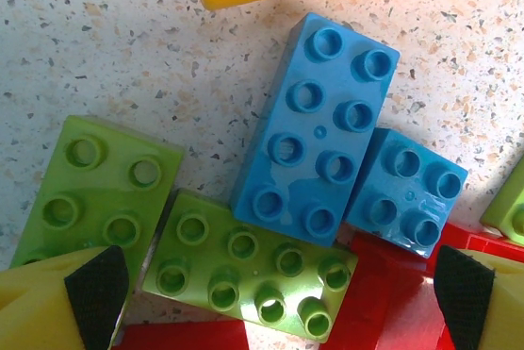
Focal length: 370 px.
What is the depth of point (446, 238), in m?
0.119
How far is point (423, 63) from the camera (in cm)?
13.4
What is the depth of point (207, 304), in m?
0.112
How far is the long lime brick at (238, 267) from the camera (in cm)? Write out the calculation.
Actual span ≈ 6.2 cm
Opposite edges: (160, 239), (340, 304)
Apparent span = √((340 - 160)² + (304 - 239)²) = 191 px
Depth = focal length · actual span / apparent span = 370 · 6.2 / 191 = 12.0 cm
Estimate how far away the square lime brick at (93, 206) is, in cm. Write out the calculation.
Actual span ≈ 3.1 cm
Opposite edges: (40, 186), (154, 229)
Apparent span = √((154 - 40)² + (229 - 186)²) = 122 px
Depth = focal length · actual span / apparent span = 370 · 3.1 / 122 = 9.4 cm
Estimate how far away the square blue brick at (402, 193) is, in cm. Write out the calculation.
Actual span ≈ 3.1 cm
Opposite edges: (383, 238), (423, 147)
Apparent span = √((423 - 383)² + (238 - 147)²) = 99 px
Depth = focal length · actual span / apparent span = 370 · 3.1 / 99 = 11.6 cm
